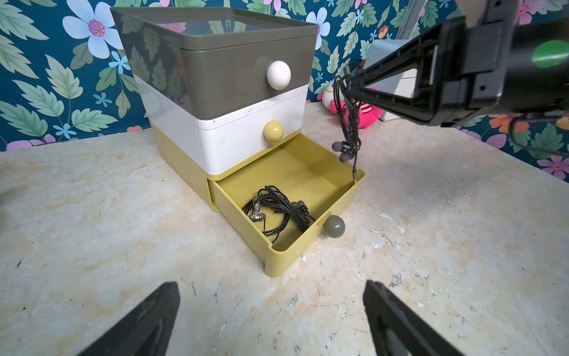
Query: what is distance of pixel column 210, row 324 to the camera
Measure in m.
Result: About 0.210m.
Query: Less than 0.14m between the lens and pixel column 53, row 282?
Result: No.
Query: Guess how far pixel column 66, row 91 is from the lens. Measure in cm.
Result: About 39.5cm.
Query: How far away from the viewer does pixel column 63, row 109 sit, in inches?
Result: About 16.1in.
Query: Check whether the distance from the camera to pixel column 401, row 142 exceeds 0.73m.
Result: No.
